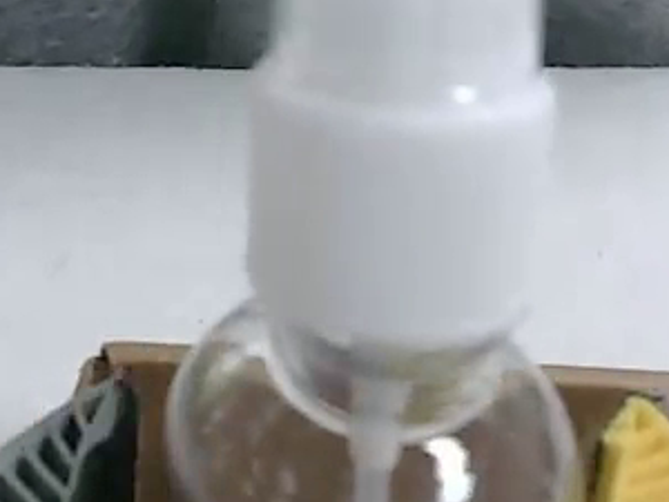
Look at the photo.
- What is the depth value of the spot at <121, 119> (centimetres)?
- 32.4 centimetres.
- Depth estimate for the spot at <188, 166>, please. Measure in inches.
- 12.1 inches.
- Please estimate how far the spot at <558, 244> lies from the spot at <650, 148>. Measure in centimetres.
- 6.3 centimetres.
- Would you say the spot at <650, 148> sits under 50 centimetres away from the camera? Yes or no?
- Yes.
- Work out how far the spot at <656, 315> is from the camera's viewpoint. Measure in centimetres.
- 27.1 centimetres.
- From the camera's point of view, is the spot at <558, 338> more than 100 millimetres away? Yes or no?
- Yes.
